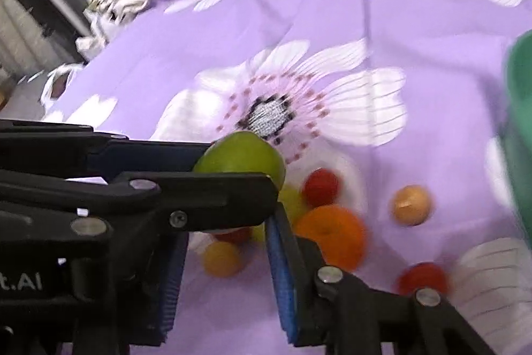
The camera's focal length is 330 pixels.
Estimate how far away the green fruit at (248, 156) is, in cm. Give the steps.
Actual size ≈ 2.9 cm
Endpoints: (208, 148), (284, 164)
Apparent size = √((284 - 208)² + (164 - 148)²) = 78 px
Depth = focal length · actual size / apparent size = 330 · 2.9 / 78 = 12.3 cm
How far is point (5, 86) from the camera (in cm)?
197.0
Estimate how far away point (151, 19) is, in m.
0.618
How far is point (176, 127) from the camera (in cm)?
30.3
